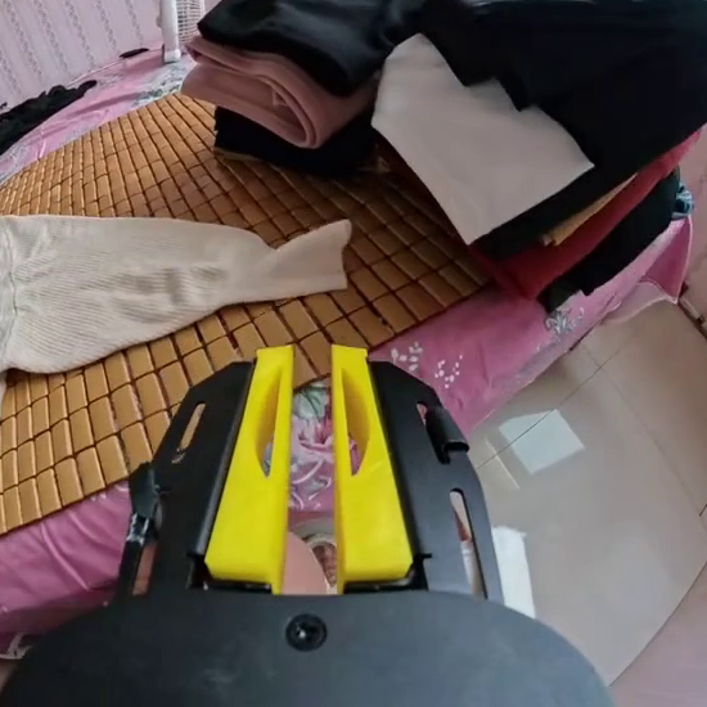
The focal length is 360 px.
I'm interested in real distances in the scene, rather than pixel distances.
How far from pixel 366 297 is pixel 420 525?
30.7cm

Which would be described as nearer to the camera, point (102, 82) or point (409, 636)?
point (409, 636)

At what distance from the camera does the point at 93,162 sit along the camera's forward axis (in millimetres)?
569

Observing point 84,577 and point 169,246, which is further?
point 169,246

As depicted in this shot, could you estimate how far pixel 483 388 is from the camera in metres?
0.37

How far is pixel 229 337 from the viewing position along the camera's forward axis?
340mm

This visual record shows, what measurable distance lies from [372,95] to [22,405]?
0.54 meters

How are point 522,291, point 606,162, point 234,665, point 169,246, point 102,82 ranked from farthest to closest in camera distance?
1. point 102,82
2. point 169,246
3. point 522,291
4. point 606,162
5. point 234,665

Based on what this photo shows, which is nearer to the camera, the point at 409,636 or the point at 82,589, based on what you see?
the point at 409,636

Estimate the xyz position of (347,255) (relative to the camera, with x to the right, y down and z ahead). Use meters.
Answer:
(-0.005, -0.108, 0.390)

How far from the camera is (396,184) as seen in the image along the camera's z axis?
45.5 centimetres

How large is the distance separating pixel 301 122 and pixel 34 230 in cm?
50.9

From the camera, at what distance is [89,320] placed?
1.154ft

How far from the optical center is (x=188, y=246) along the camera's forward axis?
400 mm

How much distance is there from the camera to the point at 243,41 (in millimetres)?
322

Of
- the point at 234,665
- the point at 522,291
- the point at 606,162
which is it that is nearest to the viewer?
the point at 234,665

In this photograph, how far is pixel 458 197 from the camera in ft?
0.92

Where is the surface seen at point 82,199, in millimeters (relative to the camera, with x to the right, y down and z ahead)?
(-478, -278, 495)

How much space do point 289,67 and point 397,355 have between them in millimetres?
339

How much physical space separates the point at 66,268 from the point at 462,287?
52.4cm

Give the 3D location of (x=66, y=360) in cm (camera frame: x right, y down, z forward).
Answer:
(-32.1, 1.0, 32.4)

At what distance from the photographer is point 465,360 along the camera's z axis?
0.35 meters

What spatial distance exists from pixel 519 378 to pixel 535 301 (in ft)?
0.30
